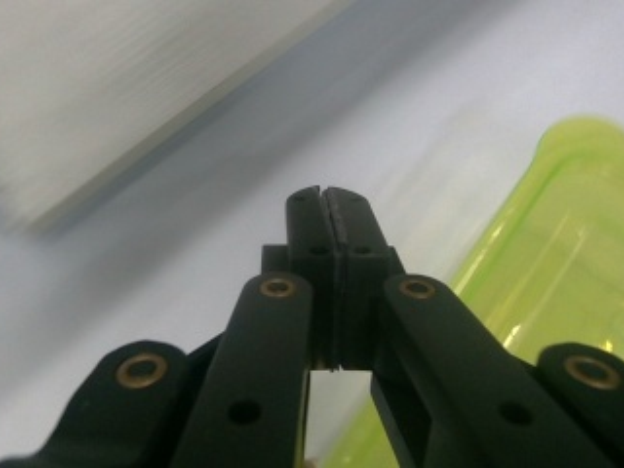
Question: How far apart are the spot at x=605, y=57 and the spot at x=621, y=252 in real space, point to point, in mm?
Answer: 101 mm

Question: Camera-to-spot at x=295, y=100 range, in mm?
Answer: 185 mm

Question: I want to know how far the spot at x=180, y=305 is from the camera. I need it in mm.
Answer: 163 mm

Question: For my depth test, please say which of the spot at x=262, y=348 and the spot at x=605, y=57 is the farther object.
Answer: The spot at x=605, y=57

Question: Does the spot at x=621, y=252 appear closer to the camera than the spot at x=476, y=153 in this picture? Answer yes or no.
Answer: Yes

